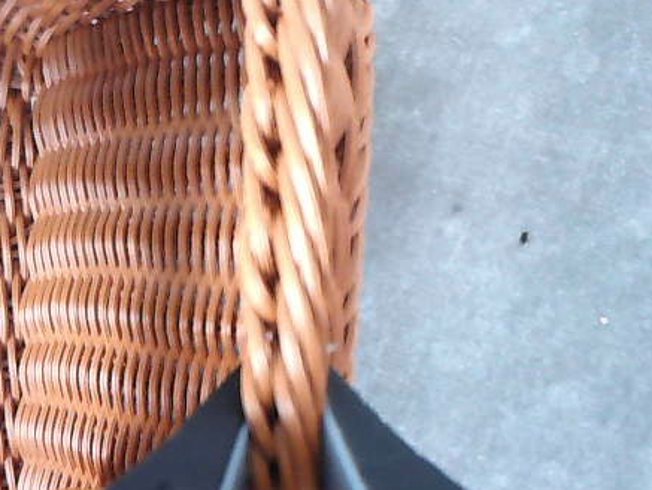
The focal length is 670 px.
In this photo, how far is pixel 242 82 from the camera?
0.19 m

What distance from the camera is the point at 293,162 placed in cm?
9.9

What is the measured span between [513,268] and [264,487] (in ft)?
0.49

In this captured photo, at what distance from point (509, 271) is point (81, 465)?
14.6 centimetres

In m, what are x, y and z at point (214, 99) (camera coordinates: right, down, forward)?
(-0.032, -0.042, 0.193)

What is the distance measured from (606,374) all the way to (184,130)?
0.15 meters

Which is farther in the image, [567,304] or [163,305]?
[567,304]

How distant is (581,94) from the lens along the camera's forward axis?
222mm

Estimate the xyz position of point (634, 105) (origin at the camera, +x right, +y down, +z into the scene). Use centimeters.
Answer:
(9.6, -4.4, 21.6)

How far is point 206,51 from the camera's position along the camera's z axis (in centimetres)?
19.6

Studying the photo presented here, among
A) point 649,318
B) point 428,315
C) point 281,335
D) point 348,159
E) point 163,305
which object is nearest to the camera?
point 281,335

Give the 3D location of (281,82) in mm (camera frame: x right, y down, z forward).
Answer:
(-7, -25, 103)

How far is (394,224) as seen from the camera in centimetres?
24.0

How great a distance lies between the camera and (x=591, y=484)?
0.683ft

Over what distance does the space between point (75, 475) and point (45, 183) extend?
0.10m

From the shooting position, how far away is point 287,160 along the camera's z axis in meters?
0.10

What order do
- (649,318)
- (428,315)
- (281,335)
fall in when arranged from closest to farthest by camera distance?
(281,335) → (649,318) → (428,315)

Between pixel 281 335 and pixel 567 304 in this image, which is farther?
pixel 567 304

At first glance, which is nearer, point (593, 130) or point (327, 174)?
point (327, 174)

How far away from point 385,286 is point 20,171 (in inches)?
5.31

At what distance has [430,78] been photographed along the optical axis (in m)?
0.24

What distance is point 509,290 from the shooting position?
0.22 meters
